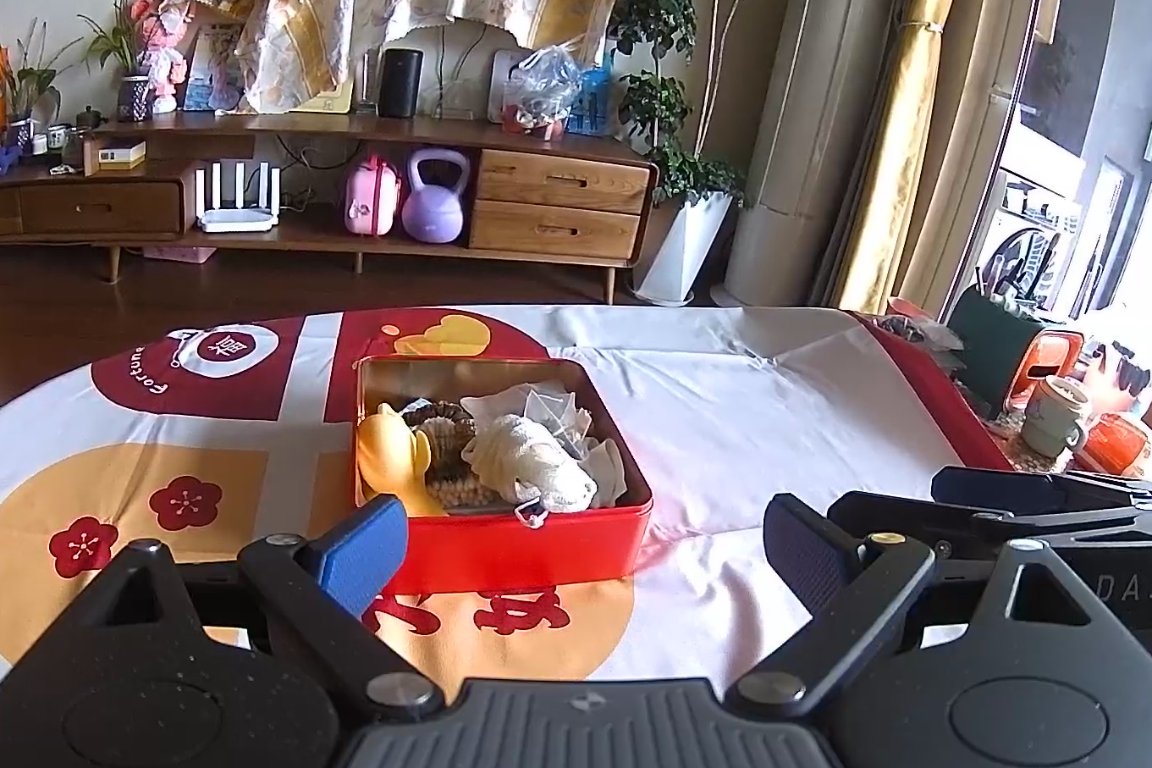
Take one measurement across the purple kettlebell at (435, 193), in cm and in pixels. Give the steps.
Physical size ~ 26.6 cm
Opposite edges: (429, 242), (441, 148)
Size in pixels = sqrt((441 - 429)**2 + (242 - 148)**2) = 95 px
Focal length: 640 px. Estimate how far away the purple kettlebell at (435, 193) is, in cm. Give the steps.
Depth = focal length * physical size / size in pixels = 640 * 26.6 / 95 = 179.2 cm
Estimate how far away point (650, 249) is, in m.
1.984
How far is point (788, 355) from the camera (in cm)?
72.8
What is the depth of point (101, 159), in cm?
132.4
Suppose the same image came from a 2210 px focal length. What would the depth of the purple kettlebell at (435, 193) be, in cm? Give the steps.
Depth = focal length * physical size / size in pixels = 2210 * 26.6 / 95 = 618.8 cm
